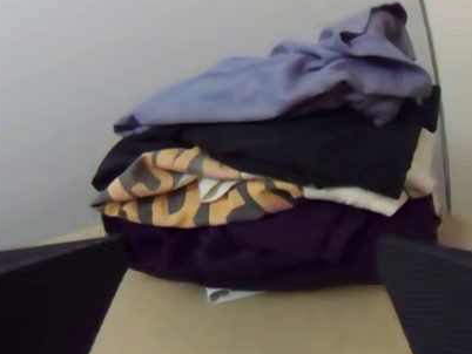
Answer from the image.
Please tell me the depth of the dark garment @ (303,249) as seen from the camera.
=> Looking through the camera, the dark garment @ (303,249) is about 28.9 centimeters away.
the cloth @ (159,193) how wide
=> The cloth @ (159,193) is approximately 6.8 centimeters in width.
